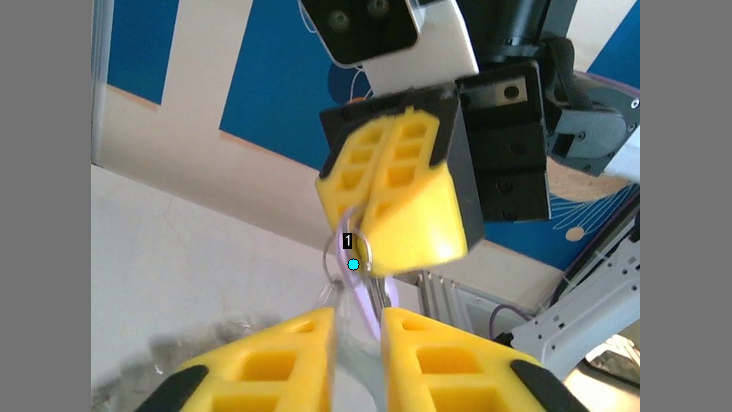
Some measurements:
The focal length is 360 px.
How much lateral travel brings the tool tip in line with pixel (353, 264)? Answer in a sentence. To be in line with pixel (353, 264), the fingertips should slide 0.2 cm left.
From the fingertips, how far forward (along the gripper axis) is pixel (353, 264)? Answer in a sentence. In the gripper's forward direction, the gap from the tips to pixel (353, 264) measures 1.9 cm.
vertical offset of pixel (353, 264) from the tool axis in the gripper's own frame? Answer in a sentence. In the wrist camera image, the vertical offset of pixel (353, 264) from the gripper's pointing line is 0.5 cm up.
